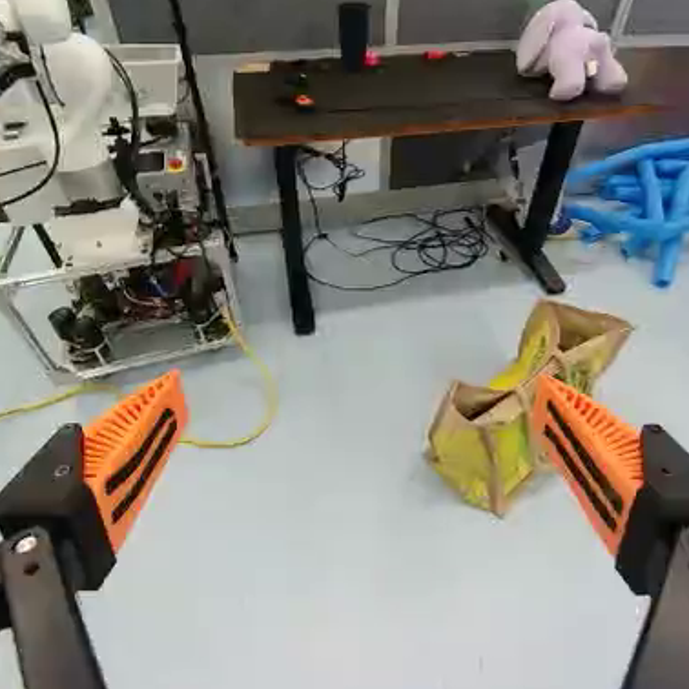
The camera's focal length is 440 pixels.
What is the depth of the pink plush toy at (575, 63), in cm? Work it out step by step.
Physical size ≈ 26.7 cm
Endpoints: (531, 19), (603, 92)
Size in the image = √((603 - 531)² + (92 - 19)²) = 103 px
Distance from the camera = focal length × physical size / size in the image = 440 × 26.7 / 103 = 114.1 cm
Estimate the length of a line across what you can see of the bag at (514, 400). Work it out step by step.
Physical size ≈ 48.5 cm
Endpoints: (460, 492), (571, 306)
Size in the image = √((571 - 460)² + (492 - 306)²) = 217 px
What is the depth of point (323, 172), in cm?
151.6
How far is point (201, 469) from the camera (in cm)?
103.2
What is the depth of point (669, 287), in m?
1.528
